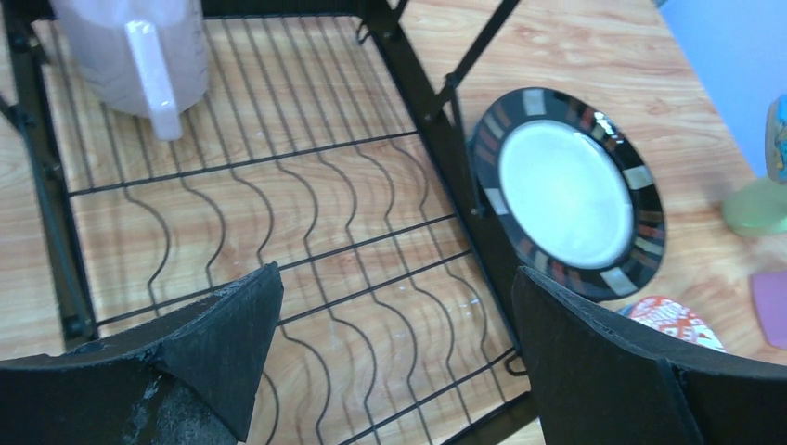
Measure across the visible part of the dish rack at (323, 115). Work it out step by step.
Physical size ≈ 29.4 cm
Edge pixels: (43, 221), (496, 221)
Size in the image = 496 − 43 = 453 px
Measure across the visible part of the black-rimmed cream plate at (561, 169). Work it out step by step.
Physical size ≈ 22.2 cm
Edge pixels: (515, 90), (629, 294)
Size in the image = √((629 − 515)² + (294 − 90)²) = 234 px
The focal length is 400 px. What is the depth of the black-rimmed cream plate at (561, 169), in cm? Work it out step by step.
Depth = focal length × physical size / size in the image = 400 × 22.2 / 234 = 37.9 cm
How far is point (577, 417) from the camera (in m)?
0.095
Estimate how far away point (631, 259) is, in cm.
38.2
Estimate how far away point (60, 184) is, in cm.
23.8
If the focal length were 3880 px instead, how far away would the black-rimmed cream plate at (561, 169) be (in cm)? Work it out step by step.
Depth = focal length × physical size / size in the image = 3880 × 22.2 / 234 = 368.1 cm
